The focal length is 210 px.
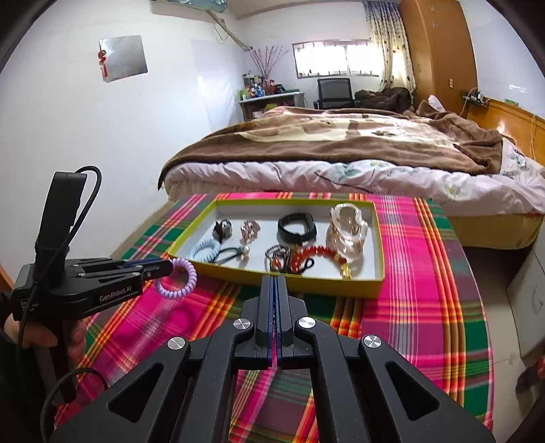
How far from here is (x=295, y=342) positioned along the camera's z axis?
0.072 metres

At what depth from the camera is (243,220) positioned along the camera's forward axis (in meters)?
0.366

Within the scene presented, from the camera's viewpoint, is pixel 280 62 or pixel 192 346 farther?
pixel 280 62

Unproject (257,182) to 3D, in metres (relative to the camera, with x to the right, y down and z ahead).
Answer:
(-0.046, -0.162, 0.716)

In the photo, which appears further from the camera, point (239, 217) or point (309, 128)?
point (309, 128)

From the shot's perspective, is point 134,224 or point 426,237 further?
point 134,224

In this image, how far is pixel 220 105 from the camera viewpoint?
2009 millimetres

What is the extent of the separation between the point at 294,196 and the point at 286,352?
14.16 inches

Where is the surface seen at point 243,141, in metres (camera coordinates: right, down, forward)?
(-0.128, -0.408, 0.923)

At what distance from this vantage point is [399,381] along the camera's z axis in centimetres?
4.6

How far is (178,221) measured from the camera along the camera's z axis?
0.417 metres

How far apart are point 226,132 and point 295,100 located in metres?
1.634

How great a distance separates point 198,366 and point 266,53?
323.5cm

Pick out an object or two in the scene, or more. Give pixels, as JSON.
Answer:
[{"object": "tie", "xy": [177, 281]}, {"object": "tray", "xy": [290, 285]}]

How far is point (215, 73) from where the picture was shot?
1.826m

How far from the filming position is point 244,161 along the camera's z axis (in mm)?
773

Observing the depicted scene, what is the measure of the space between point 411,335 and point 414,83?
2.805 meters

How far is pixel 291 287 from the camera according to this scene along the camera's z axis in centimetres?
22.7
